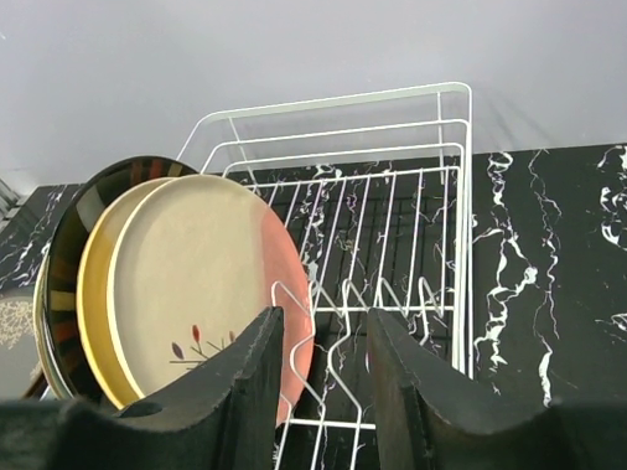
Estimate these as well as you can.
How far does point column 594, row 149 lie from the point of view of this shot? 533 mm
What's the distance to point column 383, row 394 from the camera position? 105 mm
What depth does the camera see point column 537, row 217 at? 491 mm
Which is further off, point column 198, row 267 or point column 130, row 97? point column 130, row 97
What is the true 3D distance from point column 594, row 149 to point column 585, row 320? 229 mm
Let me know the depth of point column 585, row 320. 401 mm
